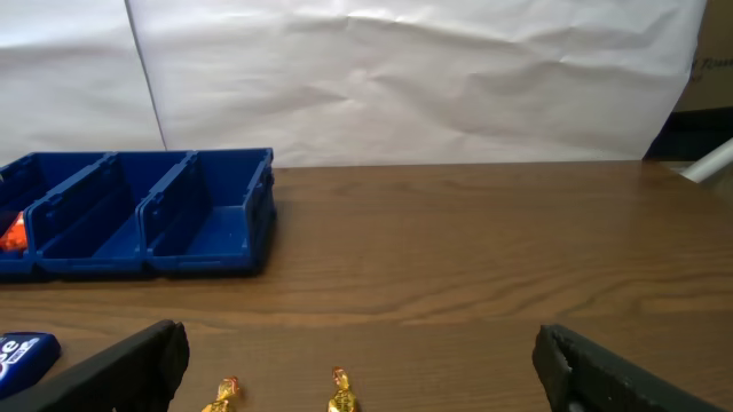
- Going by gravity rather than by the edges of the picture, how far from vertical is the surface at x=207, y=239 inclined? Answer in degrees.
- 88°
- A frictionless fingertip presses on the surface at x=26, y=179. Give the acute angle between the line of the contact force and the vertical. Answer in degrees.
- 88°
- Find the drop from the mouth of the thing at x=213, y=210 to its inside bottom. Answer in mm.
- 79 mm
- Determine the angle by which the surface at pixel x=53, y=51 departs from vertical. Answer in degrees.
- 1°
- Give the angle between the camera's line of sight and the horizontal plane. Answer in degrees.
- 29°
